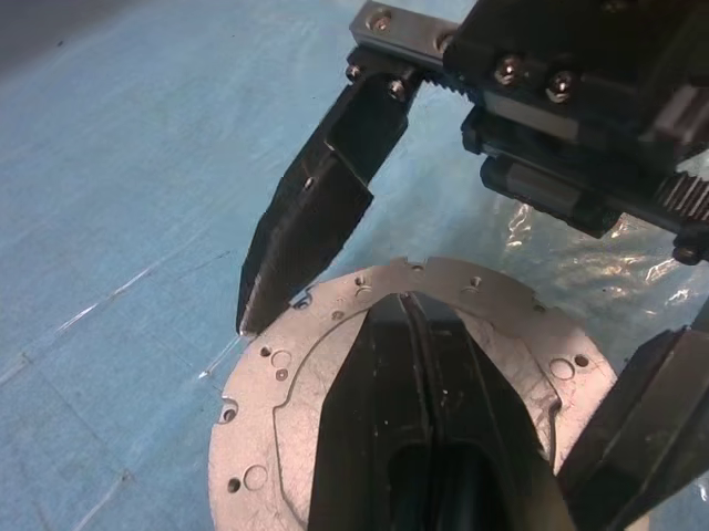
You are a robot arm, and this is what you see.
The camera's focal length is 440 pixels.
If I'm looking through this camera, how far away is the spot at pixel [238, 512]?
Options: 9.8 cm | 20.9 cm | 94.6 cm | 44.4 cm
9.8 cm
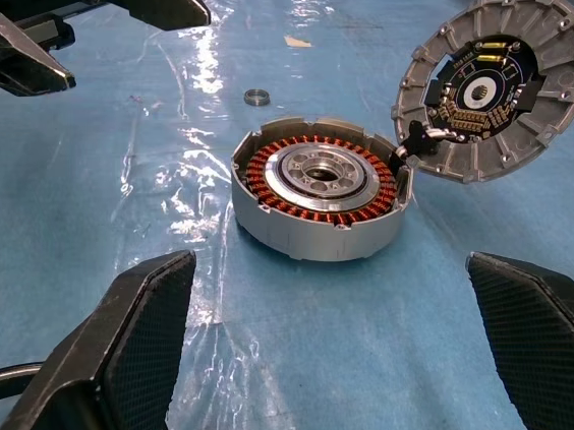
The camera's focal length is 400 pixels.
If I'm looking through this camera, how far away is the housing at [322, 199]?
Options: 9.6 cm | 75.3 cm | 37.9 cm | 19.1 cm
19.1 cm
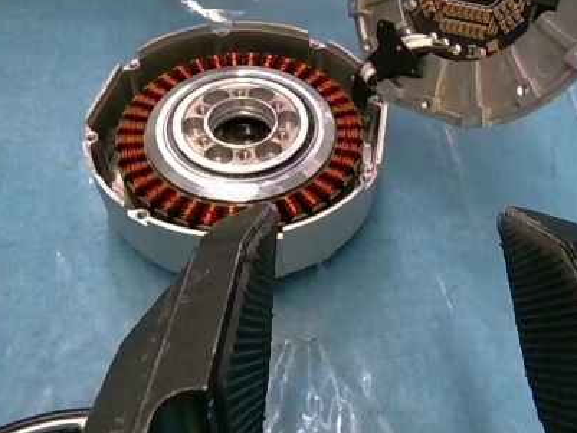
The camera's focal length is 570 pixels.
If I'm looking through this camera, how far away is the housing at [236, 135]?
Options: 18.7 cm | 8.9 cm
18.7 cm
